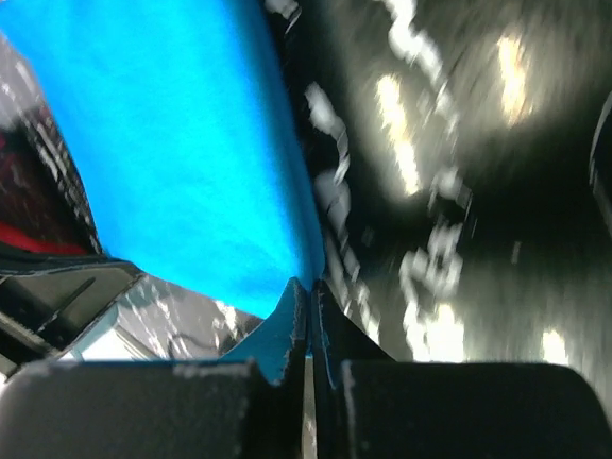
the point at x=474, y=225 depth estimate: 4 in
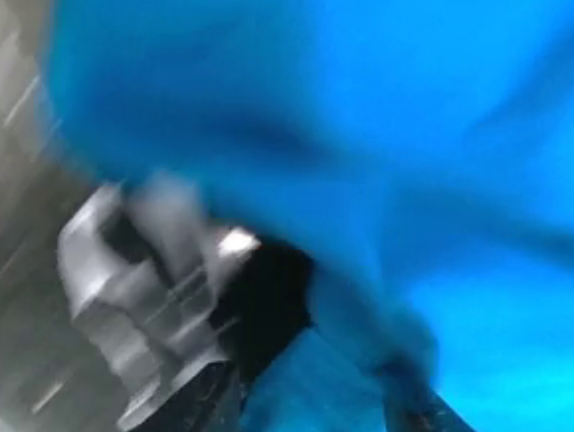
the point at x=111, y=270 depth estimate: 6 in
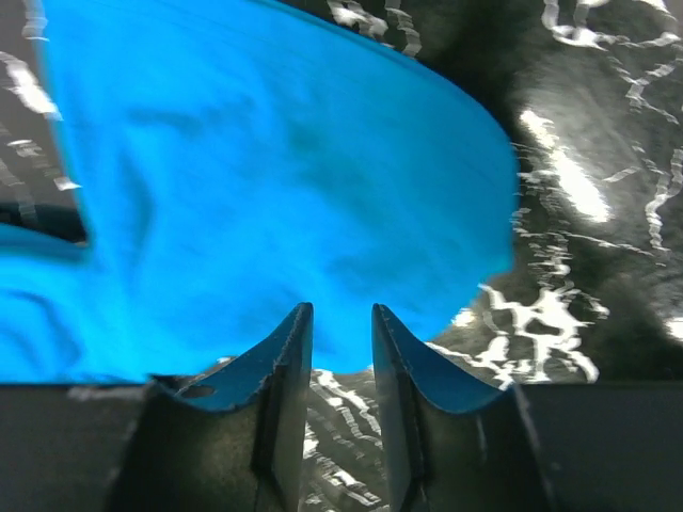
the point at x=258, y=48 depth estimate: 7 in
